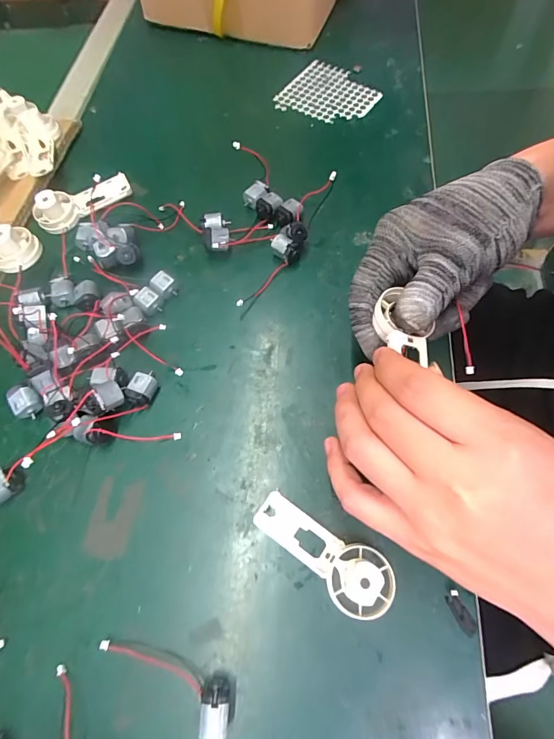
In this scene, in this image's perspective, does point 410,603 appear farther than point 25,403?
No

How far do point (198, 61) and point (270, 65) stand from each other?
90 millimetres

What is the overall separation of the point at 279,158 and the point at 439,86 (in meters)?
1.69

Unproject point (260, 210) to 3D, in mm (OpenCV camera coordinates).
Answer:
(-16, -149, 358)

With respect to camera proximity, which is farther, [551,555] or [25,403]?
[25,403]

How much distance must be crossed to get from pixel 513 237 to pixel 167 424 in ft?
0.87

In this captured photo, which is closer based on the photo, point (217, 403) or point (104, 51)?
point (217, 403)

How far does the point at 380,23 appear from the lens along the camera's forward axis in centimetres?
49.9

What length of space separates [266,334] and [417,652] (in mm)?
238

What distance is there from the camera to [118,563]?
9.88 inches

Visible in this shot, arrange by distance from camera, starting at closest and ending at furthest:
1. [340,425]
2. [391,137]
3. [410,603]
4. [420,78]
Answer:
[340,425] < [410,603] < [391,137] < [420,78]

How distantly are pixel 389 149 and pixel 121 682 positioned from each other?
1.646ft

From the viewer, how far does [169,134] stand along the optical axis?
0.43m

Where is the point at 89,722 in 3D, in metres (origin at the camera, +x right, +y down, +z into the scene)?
(-0.107, 0.202, 0.218)

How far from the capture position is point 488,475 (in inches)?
6.41

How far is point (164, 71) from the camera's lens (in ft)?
1.53

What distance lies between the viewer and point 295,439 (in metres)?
0.28

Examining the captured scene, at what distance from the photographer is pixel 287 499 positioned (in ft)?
0.86

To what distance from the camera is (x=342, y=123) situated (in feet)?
1.39

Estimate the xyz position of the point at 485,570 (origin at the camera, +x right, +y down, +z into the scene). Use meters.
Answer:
(0.096, 0.093, 0.176)

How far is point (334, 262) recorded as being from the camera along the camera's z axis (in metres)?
0.35

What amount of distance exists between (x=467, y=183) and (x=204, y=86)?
0.36 metres

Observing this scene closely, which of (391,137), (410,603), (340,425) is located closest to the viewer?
(340,425)
